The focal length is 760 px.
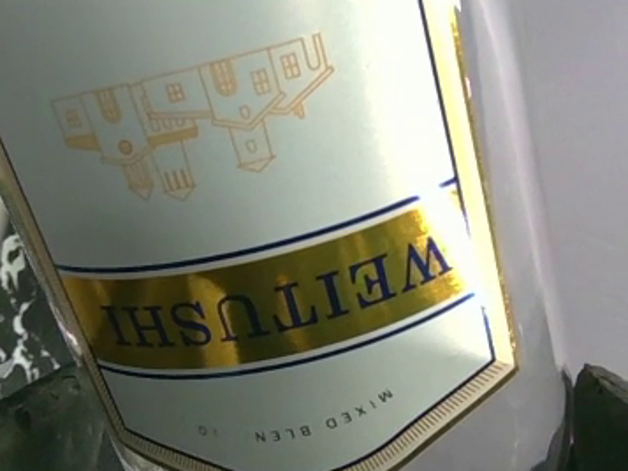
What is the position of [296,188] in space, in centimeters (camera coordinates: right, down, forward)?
(-0.2, -0.5, 9.3)

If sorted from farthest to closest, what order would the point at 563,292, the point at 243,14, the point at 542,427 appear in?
the point at 563,292, the point at 542,427, the point at 243,14

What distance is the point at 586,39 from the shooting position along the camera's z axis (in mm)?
549

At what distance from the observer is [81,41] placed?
8.8 cm

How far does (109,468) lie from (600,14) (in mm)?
452

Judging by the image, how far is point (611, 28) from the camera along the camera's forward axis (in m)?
0.543

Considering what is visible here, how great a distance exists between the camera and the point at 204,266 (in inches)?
3.79

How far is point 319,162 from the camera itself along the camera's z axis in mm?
93

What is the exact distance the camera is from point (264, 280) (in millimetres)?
97

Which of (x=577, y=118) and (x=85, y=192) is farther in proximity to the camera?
(x=577, y=118)

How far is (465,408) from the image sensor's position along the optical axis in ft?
0.361

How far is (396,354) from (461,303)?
0.012 metres

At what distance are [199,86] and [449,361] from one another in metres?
0.050

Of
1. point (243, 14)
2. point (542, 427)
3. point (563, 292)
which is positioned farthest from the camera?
point (563, 292)

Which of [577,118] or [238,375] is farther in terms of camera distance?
[577,118]

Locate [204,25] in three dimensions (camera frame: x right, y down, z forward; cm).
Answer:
(-1.2, -2.3, 8.7)

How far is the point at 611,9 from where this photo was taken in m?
0.544

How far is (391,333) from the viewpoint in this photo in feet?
0.333

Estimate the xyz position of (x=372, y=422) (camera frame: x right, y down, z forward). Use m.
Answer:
(0.008, 0.026, 0.106)

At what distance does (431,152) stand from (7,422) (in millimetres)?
71

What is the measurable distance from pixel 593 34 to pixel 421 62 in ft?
1.661

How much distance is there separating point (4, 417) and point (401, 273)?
0.062m

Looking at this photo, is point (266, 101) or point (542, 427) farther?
point (542, 427)
